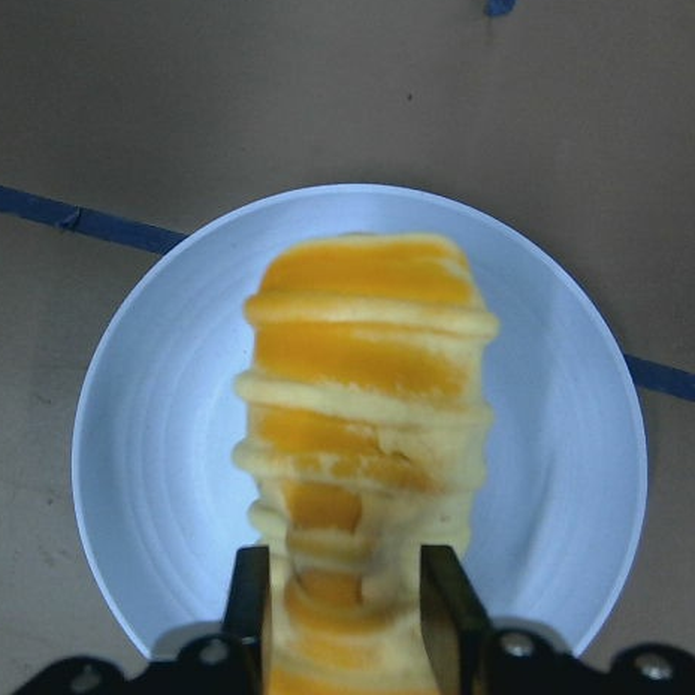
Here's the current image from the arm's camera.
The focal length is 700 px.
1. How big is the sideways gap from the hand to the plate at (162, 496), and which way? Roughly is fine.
62 millimeters left
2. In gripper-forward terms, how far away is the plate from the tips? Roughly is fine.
~103 millimeters
